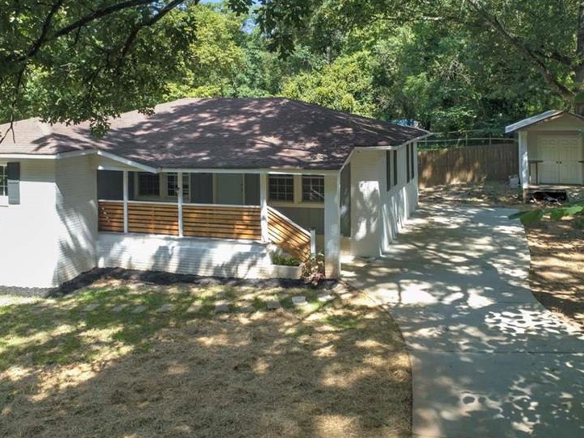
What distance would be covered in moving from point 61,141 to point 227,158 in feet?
11.4

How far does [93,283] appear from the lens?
12.8 m

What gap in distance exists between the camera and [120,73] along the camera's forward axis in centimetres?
783

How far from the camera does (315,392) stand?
7097 millimetres

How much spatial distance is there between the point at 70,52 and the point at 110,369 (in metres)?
4.13

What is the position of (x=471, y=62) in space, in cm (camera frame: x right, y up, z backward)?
(695, 608, -2420)

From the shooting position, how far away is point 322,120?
15157 mm

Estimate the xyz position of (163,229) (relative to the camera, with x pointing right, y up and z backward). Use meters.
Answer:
(-2.88, -0.23, -13.58)

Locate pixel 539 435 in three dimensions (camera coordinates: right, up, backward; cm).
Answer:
(233, -205, -593)

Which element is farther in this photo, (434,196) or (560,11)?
(434,196)

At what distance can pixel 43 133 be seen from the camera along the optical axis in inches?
506

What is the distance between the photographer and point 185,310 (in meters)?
10.8

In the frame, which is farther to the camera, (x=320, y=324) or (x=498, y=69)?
(x=498, y=69)

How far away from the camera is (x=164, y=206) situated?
13562 mm

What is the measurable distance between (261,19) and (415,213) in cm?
1358

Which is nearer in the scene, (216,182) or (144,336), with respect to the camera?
(144,336)

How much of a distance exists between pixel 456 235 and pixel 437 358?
905 cm

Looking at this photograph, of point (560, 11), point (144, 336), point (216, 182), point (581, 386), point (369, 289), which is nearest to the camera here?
point (581, 386)

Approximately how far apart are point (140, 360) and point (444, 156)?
23409mm

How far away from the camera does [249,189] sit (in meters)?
14.8

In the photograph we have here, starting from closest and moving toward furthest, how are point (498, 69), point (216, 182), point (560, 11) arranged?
point (216, 182) < point (560, 11) < point (498, 69)

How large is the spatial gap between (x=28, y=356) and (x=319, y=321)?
4.42m

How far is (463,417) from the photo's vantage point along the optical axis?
6.36 meters
